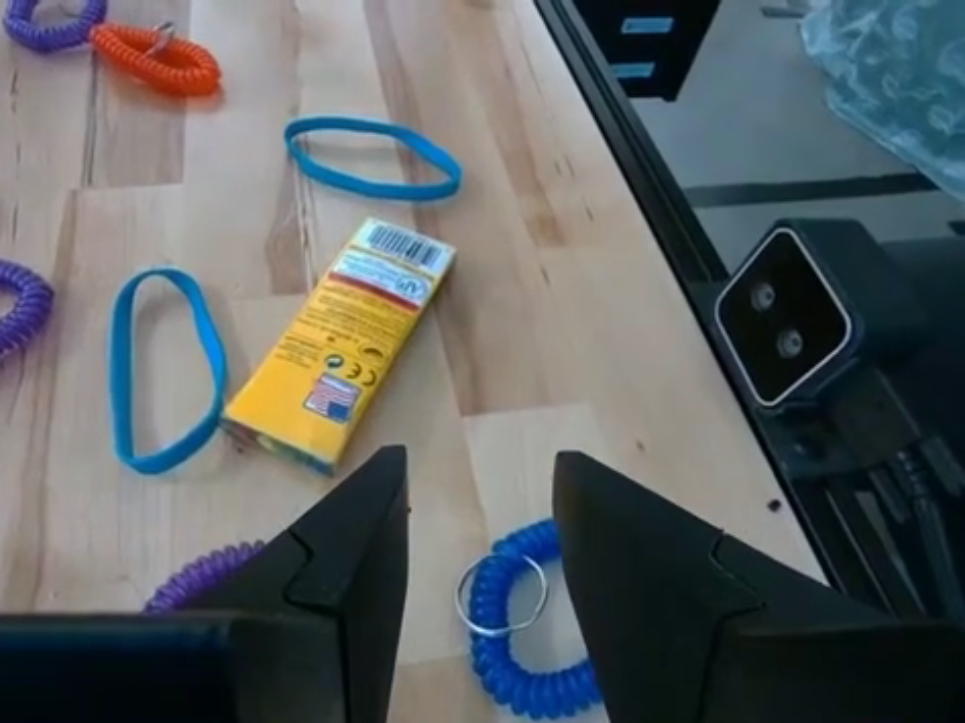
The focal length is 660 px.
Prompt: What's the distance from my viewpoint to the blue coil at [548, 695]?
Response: 15.9 cm

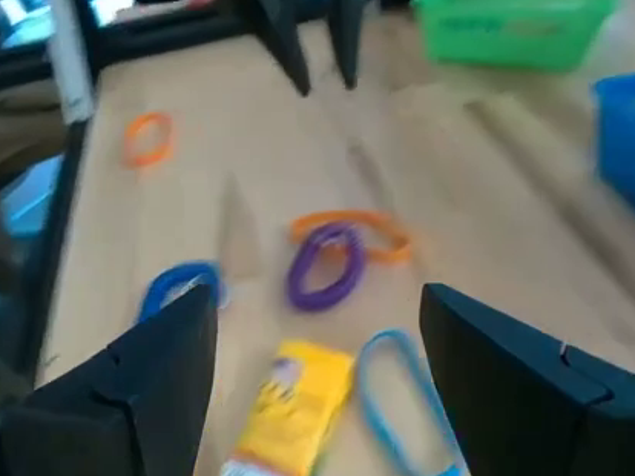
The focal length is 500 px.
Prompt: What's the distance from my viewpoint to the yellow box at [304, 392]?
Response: 23.1 cm

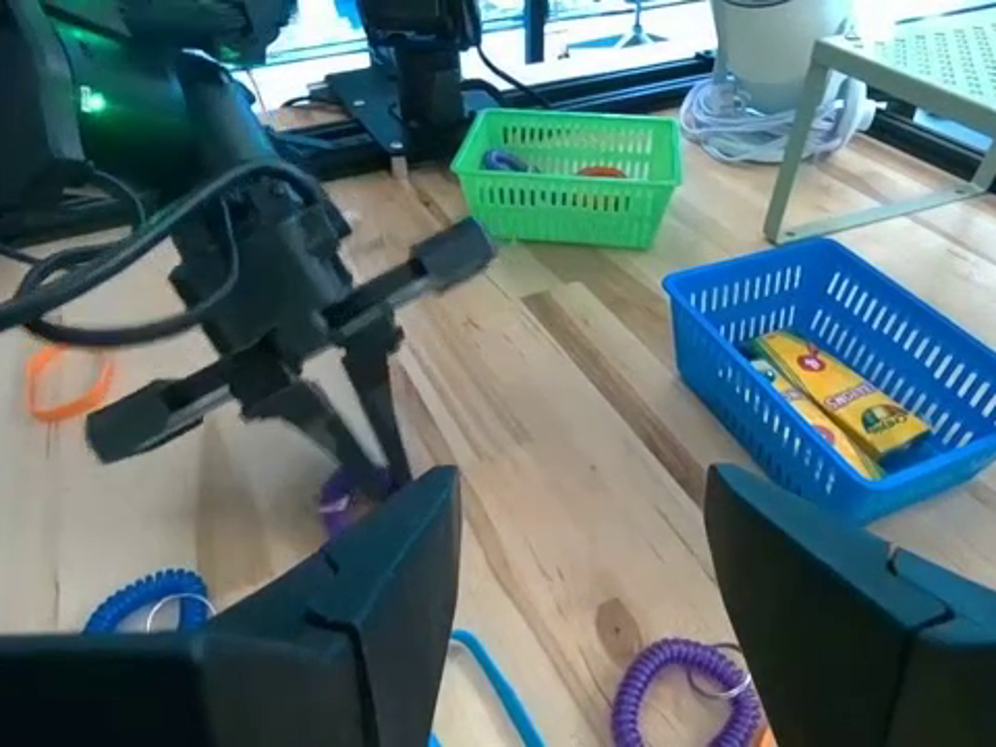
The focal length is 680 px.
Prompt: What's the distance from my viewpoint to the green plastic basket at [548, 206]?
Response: 45.8 cm

